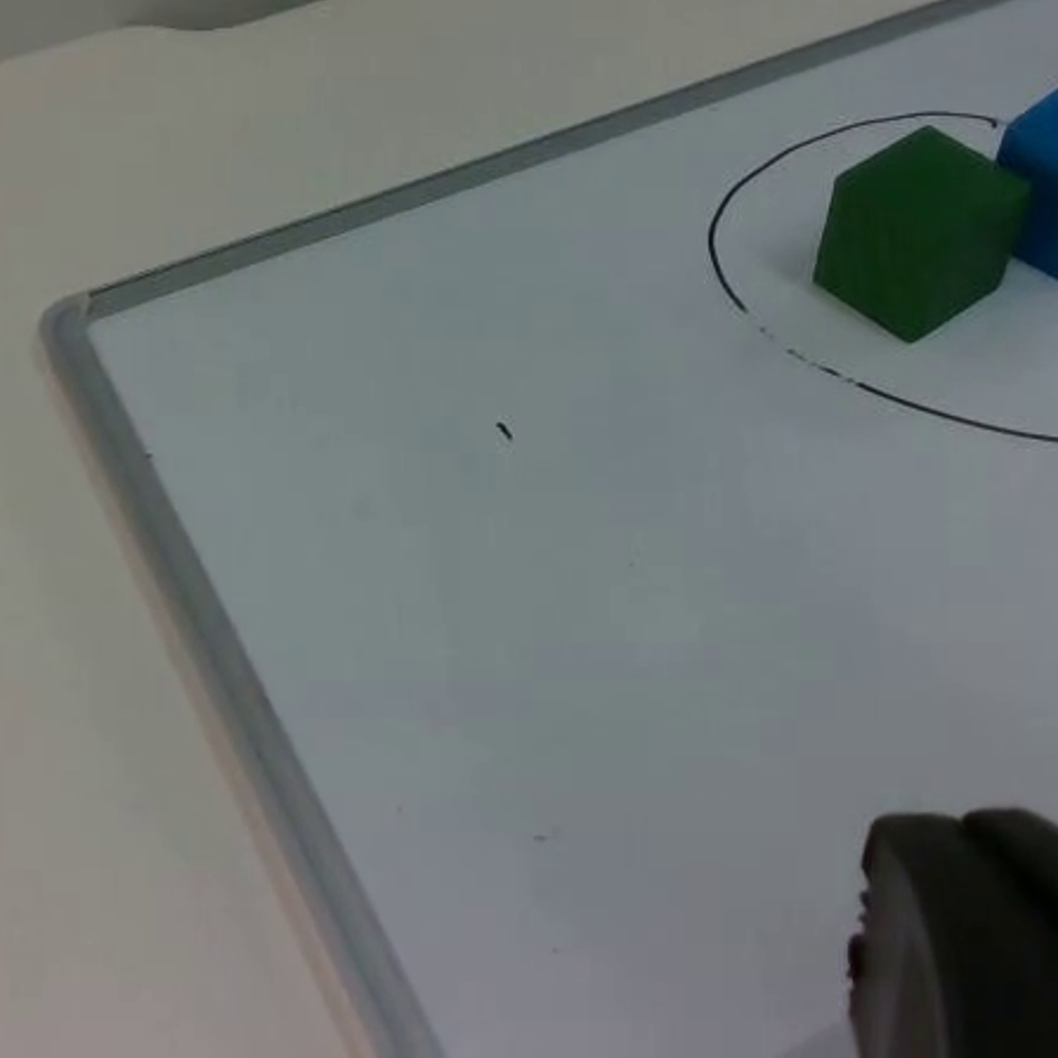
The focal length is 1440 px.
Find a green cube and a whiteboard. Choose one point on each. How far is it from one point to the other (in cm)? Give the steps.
Green cube: at (926, 218), depth ~ 51.4 cm
Whiteboard: at (601, 584), depth ~ 48.0 cm
Gap in the image plane ~ 17.5 cm
Depth gap = 51.4 - 48.0 = 3.4 cm
Straight-line distance = sqrt(gap in the image plane**2 + depth gap**2) = sqrt(17.5**2 + 3.4**2) = 17.8 cm
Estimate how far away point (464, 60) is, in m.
0.690
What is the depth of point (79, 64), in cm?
70.6
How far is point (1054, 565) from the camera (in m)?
0.474
